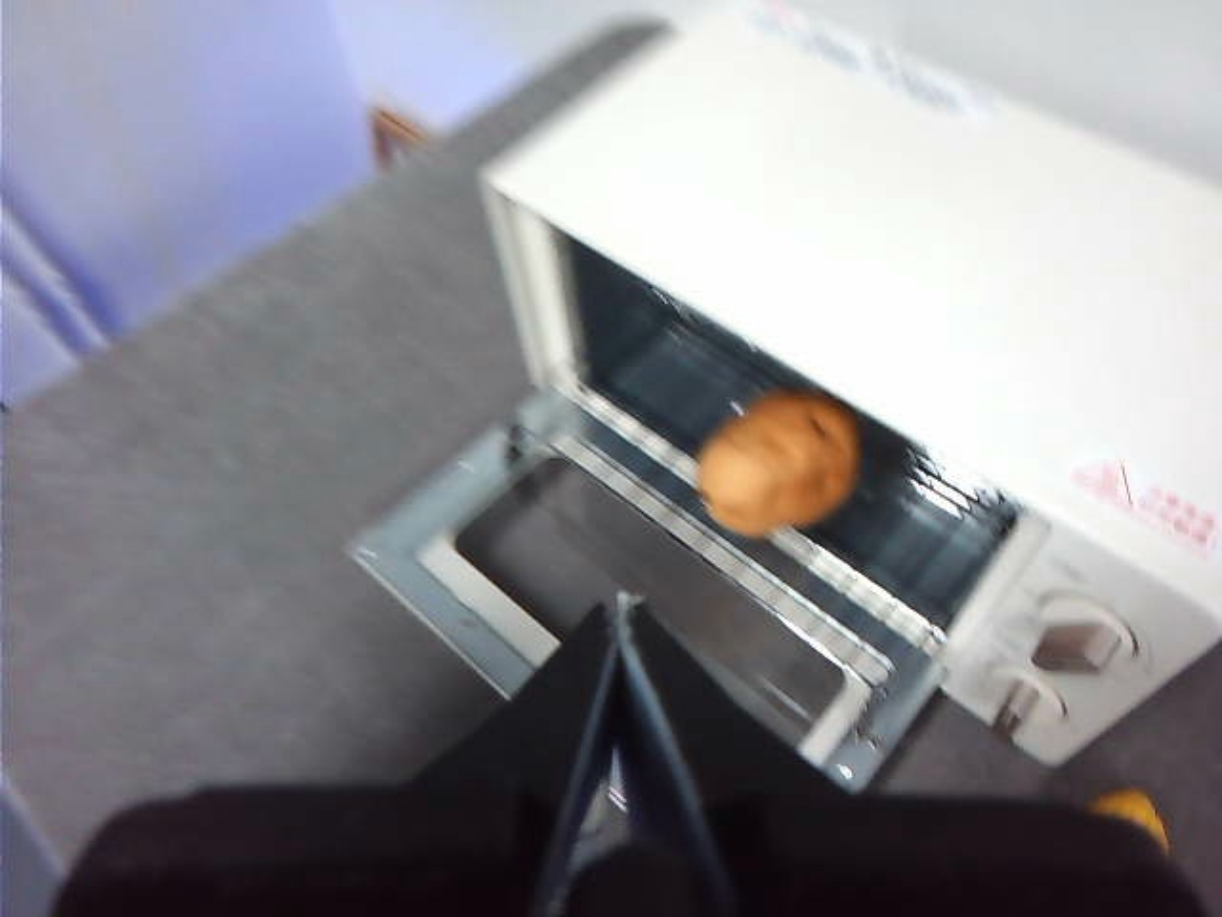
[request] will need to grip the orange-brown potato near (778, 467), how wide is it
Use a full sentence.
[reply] The span of the orange-brown potato near (778, 467) from edge to edge is 78 mm.
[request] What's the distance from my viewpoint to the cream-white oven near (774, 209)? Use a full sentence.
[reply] The cream-white oven near (774, 209) lies at roughly 397 mm from the camera.
